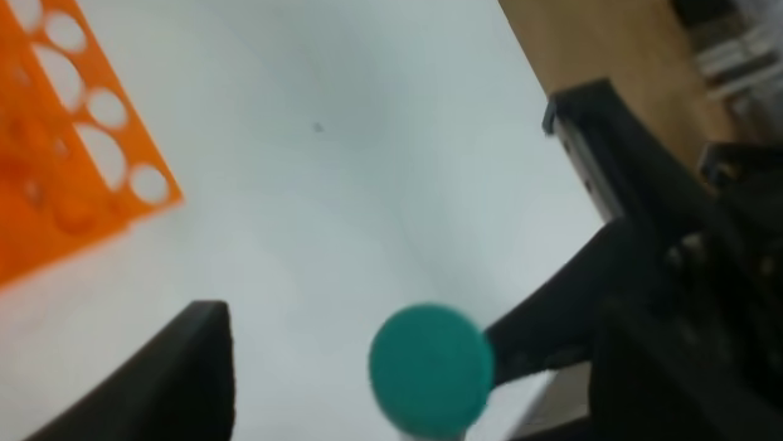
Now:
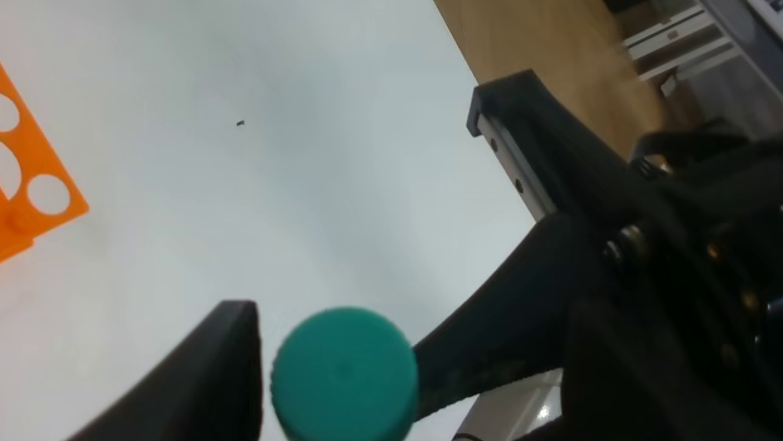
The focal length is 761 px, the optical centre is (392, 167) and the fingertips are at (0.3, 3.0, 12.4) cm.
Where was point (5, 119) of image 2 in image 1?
[112, 114]
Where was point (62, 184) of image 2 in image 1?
[160, 174]
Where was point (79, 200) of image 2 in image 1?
[175, 189]
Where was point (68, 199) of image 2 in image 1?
[165, 188]
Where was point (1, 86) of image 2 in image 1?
[110, 83]
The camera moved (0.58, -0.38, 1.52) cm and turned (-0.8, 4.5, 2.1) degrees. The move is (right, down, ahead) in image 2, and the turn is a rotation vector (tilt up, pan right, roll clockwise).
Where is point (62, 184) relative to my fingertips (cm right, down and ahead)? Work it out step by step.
In image 1: (160, 174)
Lens distortion: small
Without the rotation = (160, 174) rotated by (0.8, -4.5, -2.1) degrees = (93, 173)
Shift in x = 93 − 62 = 31 px
Pixels from centre = 93 − 392 = -299 px
Depth = (focal length × move right − pixels from centre × move ahead) / shift = (761 × 0.58 − (-299) × 1.52) / 31 = (441.38 − (-454.48)) / 31 = 895.86 / 31 = 28.9 cm
Right of the camera = (x − centre x) × depth / focal length = (62 − 392) × 28.9 / 761 = -12.5 cm
Down from the camera = (y − centre y) × depth / focal length = (184 − 167) × 28.9 / 761 = 0.6 cm
From the fingertips = (right, down, depth) − fingertips = (-12.5, 0.6, 28.9) − (0.3, 3.0, 12.4) = (-12.8, -2.4, 16.5) cm
Between the fingers? no
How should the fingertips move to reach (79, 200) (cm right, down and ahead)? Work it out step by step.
In image 1: (175, 189)
Lens distortion: small, but the parallax is too slight for a reliable depth
Estimated depth ≈ 28.3 cm
Right of the camera = (x − centre x) × depth / focal length = (79 − 392) × 28.3 / 761 = -11.6 cm
Down from the camera = (y − centre y) × depth / focal length = (200 − 167) × 28.3 / 761 = 1.2 cm
From the fingertips = (right, down, depth) − fingertips = (-11.6, 1.2, 28.3) − (0.3, 3.0, 12.4) = (-11.9, -1.8, 15.9) cm
Between the fingers? no
